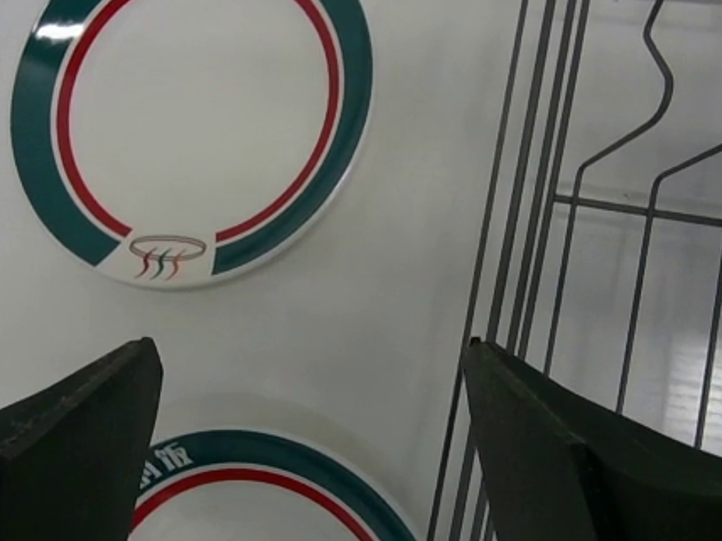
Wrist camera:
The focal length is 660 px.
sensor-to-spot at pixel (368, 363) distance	0.311 meters
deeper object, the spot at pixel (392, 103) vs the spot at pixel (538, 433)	the spot at pixel (392, 103)
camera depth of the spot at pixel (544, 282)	0.302 meters
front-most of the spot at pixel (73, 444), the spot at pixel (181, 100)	the spot at pixel (73, 444)
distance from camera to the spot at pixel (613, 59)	0.312 meters
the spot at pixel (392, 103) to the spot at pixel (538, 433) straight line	0.259 meters
